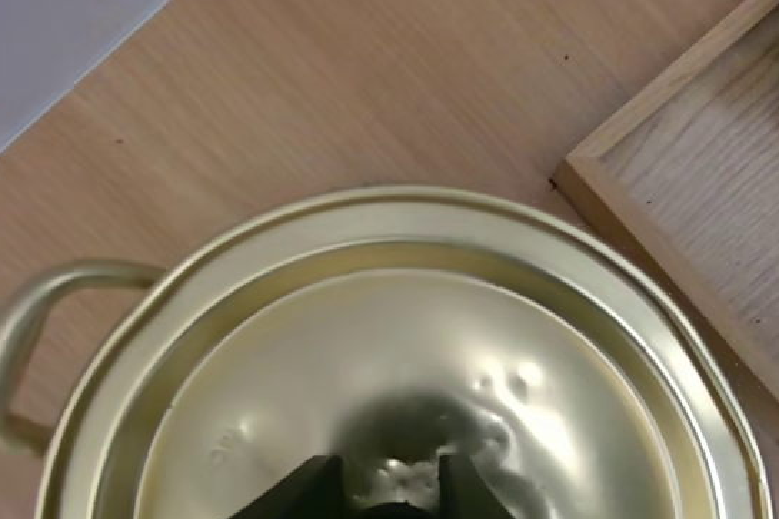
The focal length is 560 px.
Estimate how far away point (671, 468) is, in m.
0.139
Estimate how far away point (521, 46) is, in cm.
20.9
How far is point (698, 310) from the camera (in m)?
0.186
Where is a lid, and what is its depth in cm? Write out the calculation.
Pixel: (393, 329)
Endpoints: (87, 374), (756, 455)
Size in pixels = √((756 − 87)² + (455 − 374)²) = 674 px
Physical size ≈ 16.3 cm
Distance = focal length × physical size / size in pixels = 560 × 16.3 / 674 = 13.5 cm
